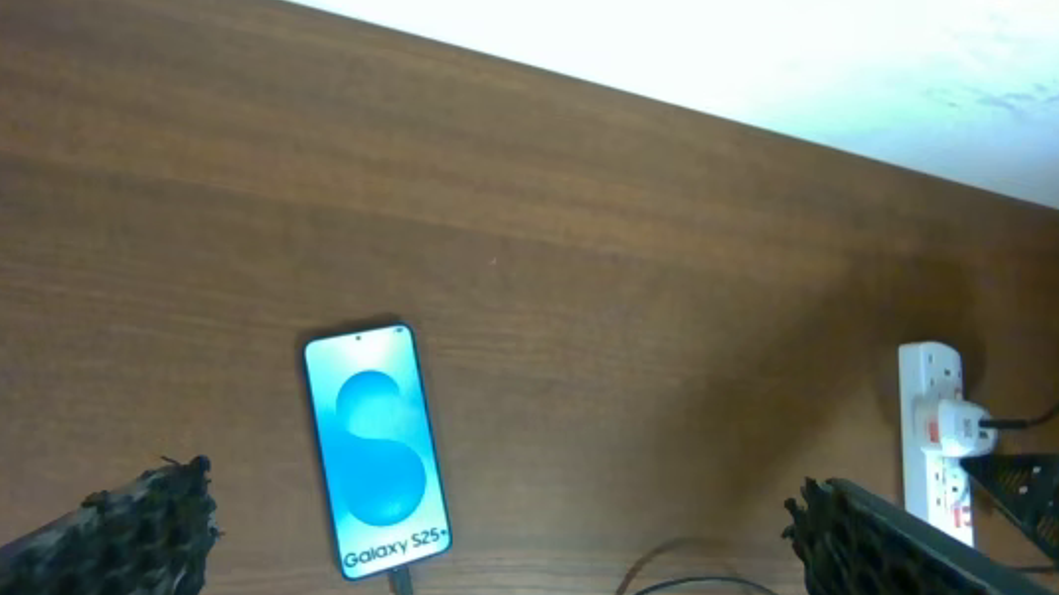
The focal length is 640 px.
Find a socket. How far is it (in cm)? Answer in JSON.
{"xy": [931, 368], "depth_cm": 62.1}
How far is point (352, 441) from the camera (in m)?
0.424
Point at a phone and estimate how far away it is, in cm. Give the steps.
Location: (368, 400)
Endpoints: (356, 333), (398, 567)
Span in the image = √((398 - 356)² + (567 - 333)²) = 238 px
Physical span ≈ 15.7 cm
Depth = focal length × physical span / span in the image = 640 × 15.7 / 238 = 42.2 cm
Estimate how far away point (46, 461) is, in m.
0.366
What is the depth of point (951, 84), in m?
0.527
